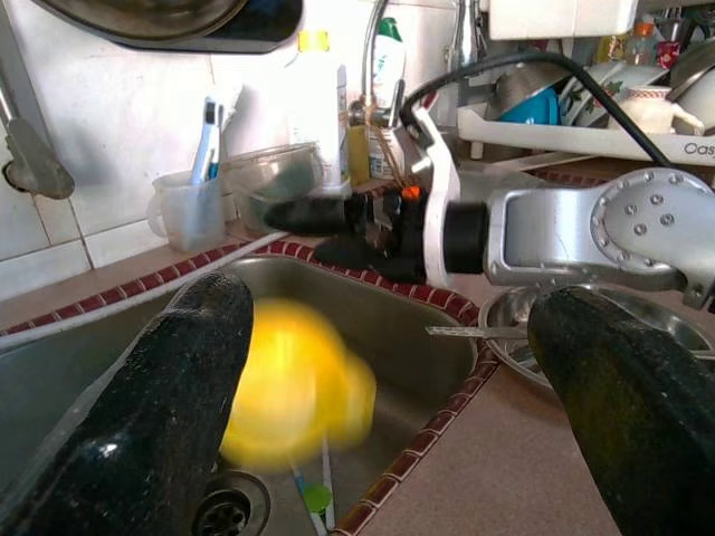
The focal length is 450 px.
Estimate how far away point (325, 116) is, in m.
0.576
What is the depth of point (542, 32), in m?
0.733
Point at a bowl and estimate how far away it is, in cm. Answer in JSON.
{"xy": [261, 179], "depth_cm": 50.5}
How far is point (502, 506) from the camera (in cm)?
21.9
